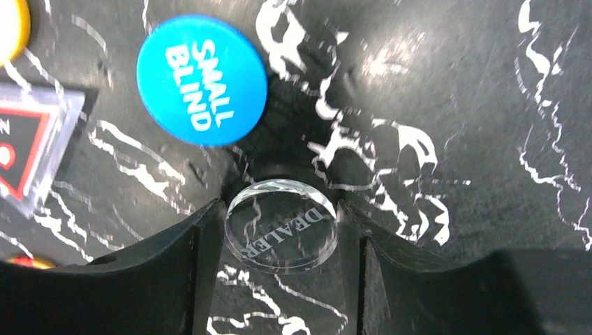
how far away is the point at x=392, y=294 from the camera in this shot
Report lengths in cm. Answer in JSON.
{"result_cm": 6.2}
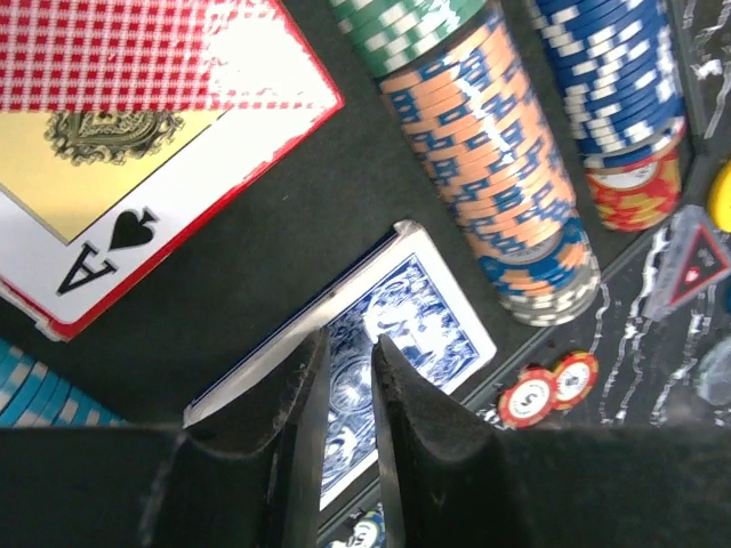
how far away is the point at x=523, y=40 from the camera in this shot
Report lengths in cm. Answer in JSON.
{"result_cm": 14.6}
